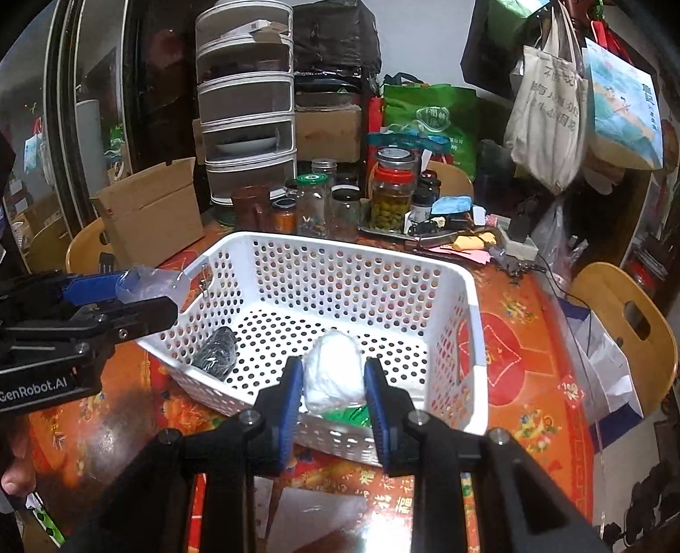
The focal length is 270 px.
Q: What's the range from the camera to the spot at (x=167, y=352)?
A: 23.8 cm
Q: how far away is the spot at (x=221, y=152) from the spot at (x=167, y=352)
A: 53.2 cm
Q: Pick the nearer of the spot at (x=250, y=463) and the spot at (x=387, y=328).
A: The spot at (x=250, y=463)
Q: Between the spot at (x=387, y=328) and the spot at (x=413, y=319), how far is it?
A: 3.9 cm
